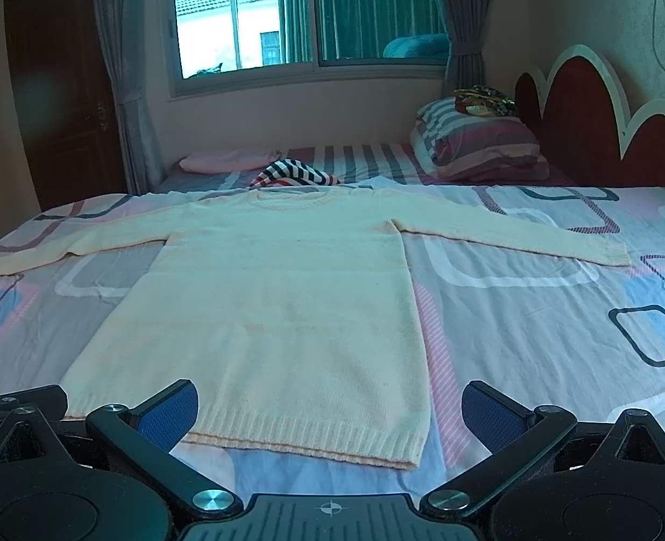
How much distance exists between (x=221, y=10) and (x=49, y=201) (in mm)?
1768

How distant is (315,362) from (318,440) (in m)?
0.10

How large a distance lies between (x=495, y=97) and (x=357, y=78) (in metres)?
0.80

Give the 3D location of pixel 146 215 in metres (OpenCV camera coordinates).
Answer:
(-0.381, -0.116, 0.759)

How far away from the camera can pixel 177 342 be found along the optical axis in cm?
42.6

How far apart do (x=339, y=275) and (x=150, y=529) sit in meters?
0.49

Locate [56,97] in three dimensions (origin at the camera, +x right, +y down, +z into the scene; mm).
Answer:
(-1800, -1150, 1991)

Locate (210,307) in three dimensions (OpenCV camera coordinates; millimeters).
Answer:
(-151, 46, 482)

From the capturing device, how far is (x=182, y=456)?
0.30m

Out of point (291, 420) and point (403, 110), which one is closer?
point (291, 420)

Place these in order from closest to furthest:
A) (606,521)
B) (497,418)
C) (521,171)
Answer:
1. (606,521)
2. (497,418)
3. (521,171)

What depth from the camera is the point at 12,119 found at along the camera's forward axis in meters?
2.01

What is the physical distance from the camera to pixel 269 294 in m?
0.50

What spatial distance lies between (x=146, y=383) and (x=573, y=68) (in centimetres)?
190.0

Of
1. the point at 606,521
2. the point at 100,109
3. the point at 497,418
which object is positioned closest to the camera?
the point at 606,521

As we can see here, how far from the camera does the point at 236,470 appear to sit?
293mm

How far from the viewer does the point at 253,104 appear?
215.1 cm

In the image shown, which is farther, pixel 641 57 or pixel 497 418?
pixel 641 57

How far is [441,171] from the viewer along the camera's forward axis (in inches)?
65.05

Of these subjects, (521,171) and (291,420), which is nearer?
(291,420)

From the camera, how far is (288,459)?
0.988 feet

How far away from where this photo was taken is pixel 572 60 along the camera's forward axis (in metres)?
1.36

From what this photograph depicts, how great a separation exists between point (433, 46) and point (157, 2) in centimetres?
169.1
